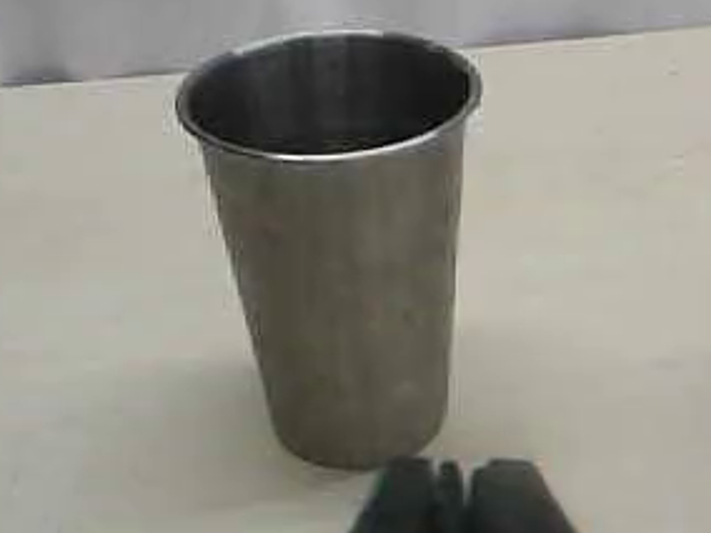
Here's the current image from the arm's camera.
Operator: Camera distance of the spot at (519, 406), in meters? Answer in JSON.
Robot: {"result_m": 0.425}
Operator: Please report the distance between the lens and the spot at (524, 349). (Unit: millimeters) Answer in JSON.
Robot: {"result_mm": 452}
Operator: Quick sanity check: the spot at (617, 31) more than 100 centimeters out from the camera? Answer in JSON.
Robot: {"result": false}
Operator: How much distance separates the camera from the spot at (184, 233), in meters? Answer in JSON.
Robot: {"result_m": 0.544}
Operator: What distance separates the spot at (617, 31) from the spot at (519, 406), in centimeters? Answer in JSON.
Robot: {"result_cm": 34.5}
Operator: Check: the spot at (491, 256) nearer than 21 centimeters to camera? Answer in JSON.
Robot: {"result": false}
